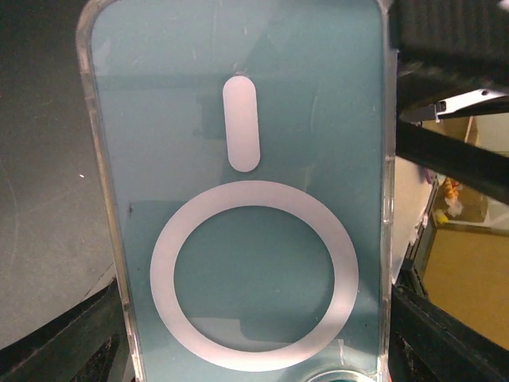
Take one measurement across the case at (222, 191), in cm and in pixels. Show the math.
Physical size ~ 7.6 cm
Edge pixels: (104, 191), (392, 191)
Apparent size = 392 - 104 = 288 px
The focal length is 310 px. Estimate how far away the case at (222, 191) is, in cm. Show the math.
Depth = focal length * physical size / apparent size = 310 * 7.6 / 288 = 8.2 cm
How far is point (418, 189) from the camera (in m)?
0.77
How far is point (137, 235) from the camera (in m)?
0.08
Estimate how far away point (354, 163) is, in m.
0.08
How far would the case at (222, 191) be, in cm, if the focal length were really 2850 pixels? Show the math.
Depth = focal length * physical size / apparent size = 2850 * 7.6 / 288 = 75.2 cm
